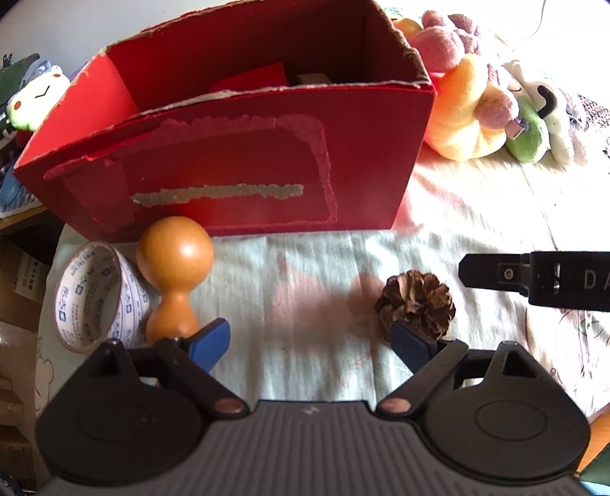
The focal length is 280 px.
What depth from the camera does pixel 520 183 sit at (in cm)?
23.6

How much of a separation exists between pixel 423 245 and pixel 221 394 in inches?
7.46

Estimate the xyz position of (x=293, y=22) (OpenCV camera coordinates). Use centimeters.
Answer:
(-2.1, -22.7, 21.1)

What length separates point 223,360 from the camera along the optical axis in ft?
0.607

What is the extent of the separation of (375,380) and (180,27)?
1.189ft

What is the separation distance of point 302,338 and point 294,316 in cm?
1.6

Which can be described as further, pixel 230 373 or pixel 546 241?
pixel 546 241

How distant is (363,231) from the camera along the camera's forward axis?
221 millimetres

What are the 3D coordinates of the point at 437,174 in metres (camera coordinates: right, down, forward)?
(0.115, -0.075, 0.242)

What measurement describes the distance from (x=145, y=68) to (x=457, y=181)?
0.360m

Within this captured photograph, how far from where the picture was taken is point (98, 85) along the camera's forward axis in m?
0.199

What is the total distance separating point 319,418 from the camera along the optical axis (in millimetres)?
56

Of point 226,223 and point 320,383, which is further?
point 226,223

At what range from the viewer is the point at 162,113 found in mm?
108

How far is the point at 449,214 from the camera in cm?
22.4

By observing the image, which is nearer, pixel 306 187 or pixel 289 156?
pixel 289 156

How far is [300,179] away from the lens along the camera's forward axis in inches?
6.45

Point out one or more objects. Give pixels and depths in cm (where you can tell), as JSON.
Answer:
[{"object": "white printed tape roll", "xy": [97, 298], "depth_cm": 19.8}, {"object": "small green plush", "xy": [27, 99]}, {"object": "brown pine cone", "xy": [417, 301], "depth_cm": 17.2}, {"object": "torn red cardboard box", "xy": [244, 163], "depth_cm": 14.8}]
